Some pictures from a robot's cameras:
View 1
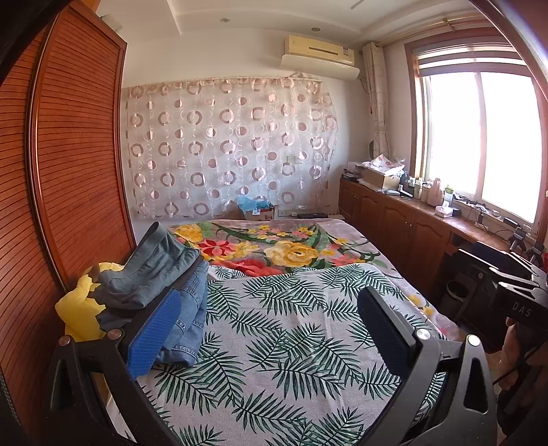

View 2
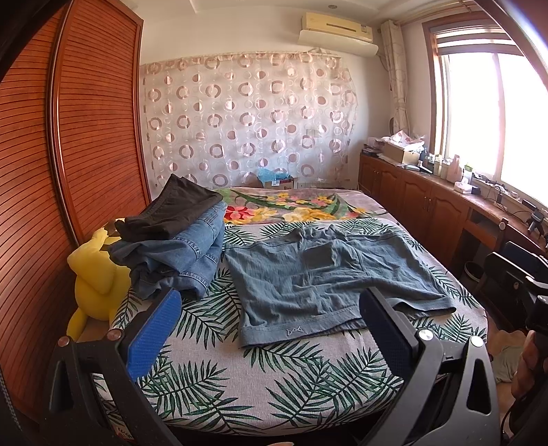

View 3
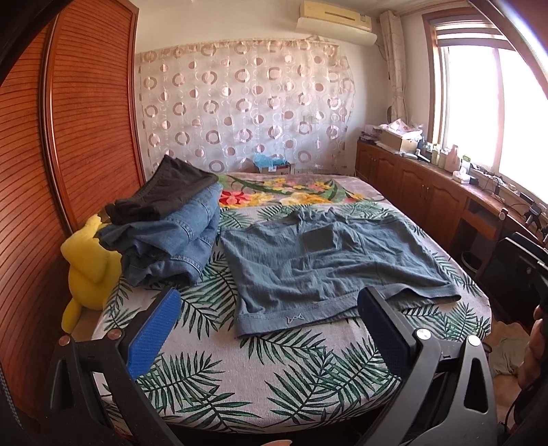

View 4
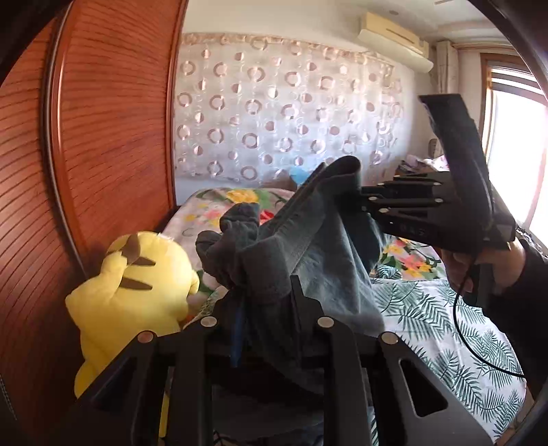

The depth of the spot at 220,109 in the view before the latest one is 1.8 m.
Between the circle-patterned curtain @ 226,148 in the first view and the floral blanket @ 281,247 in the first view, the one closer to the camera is the floral blanket.
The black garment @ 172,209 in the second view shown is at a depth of 0.4 m.
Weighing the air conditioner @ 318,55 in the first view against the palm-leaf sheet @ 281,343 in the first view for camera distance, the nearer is the palm-leaf sheet.
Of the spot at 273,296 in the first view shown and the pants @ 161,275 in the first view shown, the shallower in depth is the pants @ 161,275 in the first view shown.
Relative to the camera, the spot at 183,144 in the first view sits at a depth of 1.8 m.
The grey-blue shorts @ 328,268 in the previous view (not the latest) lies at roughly 0.3 m from the camera.
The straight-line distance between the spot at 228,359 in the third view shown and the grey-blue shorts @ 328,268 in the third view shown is 0.2 m.
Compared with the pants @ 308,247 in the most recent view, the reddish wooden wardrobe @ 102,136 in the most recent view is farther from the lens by 0.3 m.
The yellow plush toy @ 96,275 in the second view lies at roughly 0.4 m from the camera.
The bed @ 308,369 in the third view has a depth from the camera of 0.2 m.
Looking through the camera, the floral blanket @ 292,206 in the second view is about 1.3 m away.
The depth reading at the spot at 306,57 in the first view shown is 1.5 m.
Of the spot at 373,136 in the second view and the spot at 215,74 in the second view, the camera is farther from the spot at 373,136 in the second view.
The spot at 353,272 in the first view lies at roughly 0.6 m from the camera.
